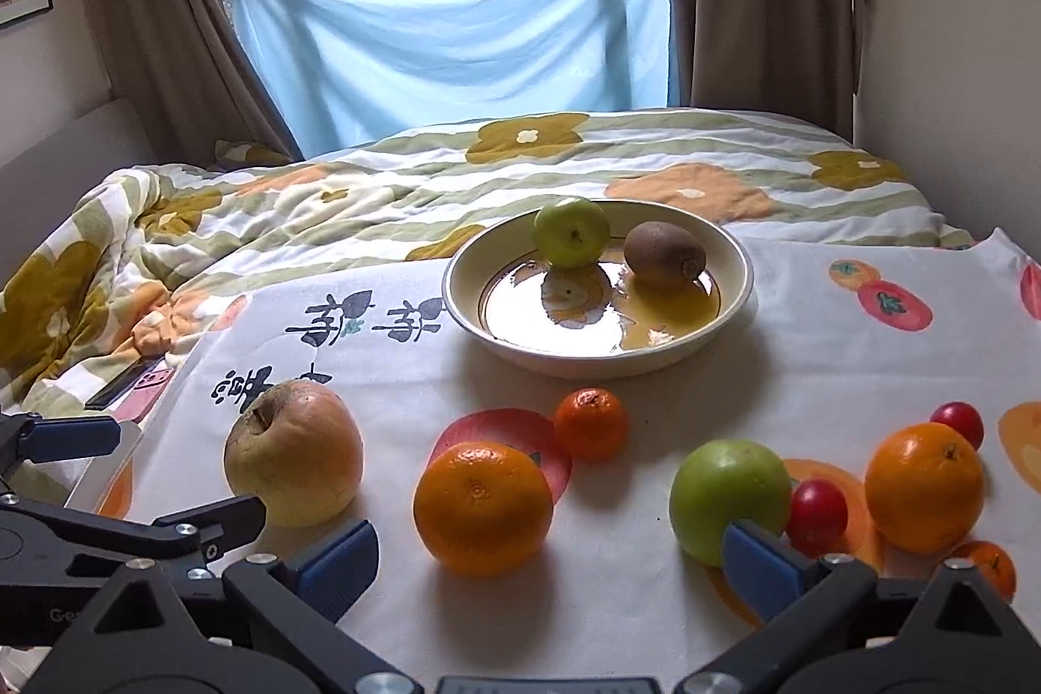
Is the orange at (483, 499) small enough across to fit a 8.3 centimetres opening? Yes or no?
Yes.

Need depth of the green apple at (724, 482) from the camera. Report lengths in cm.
Approximately 21.2 centimetres.

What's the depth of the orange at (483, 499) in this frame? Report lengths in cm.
Roughly 21.8 centimetres.

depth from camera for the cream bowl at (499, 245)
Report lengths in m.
It's about 0.411 metres away.

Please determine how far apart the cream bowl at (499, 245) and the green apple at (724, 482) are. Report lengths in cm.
Roughly 27.0 centimetres in a straight line.

